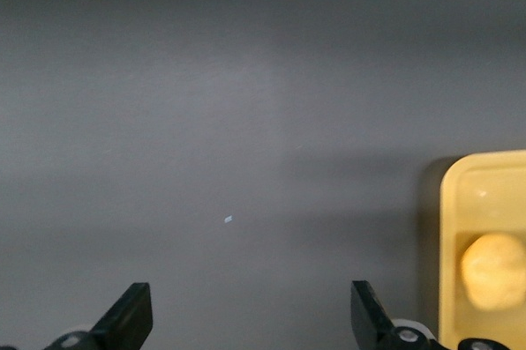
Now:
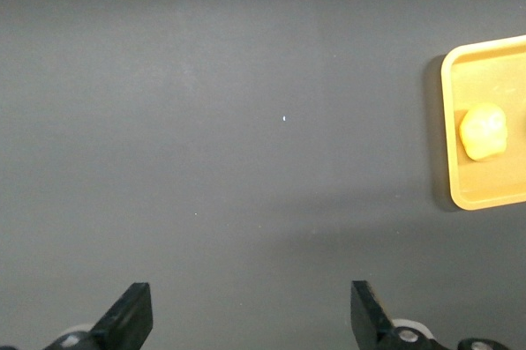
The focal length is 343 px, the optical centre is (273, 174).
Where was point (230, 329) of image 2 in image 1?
out of view
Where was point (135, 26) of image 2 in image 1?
[37, 87]
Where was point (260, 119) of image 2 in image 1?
[191, 218]
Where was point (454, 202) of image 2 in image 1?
hidden
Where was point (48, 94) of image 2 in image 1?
out of view
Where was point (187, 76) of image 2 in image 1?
[100, 155]
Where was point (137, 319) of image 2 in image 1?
on the gripper
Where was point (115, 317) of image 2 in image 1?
on the gripper
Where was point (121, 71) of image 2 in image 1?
[20, 143]
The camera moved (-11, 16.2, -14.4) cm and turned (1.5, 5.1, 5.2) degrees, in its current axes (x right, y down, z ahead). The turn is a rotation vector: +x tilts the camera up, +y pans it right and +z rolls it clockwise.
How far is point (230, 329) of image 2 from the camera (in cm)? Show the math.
In image 1: out of view, so can't triangulate
Depth: about 59.1 cm
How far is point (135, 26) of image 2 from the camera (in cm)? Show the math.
In image 1: (37, 87)
Lens distortion: small
Without the rotation = (37, 87) rotated by (-1.5, -5.1, -5.2) degrees = (-17, 115)
Shift in x = -17 - 135 = -152 px
Pixels from centre = -17 - 273 = -290 px
Depth = (focal length * move right - pixels from centre * move ahead) / shift = (343 * (-11) - (-290) * (-14.4)) / (-152) = (-3773 - 4176) / (-152) = -7949 / (-152) = 52.3 cm
